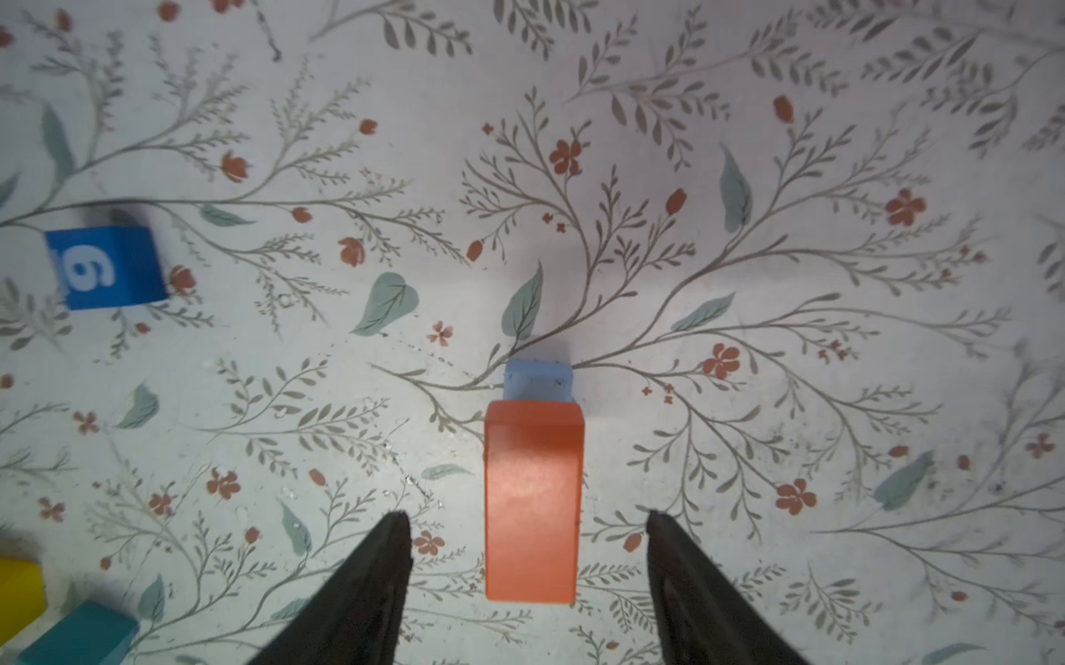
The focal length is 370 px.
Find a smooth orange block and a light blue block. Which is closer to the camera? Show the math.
Smooth orange block: pixel (534, 433), depth ≈ 10.7 cm
Light blue block: pixel (534, 382), depth ≈ 15.3 cm
Depths: 10.7 < 15.3
Closer to the camera: smooth orange block
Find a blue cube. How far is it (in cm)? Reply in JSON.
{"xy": [105, 259], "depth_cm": 14.7}
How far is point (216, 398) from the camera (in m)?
0.17
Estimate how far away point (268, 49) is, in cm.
14.4
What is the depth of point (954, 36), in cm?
13.8
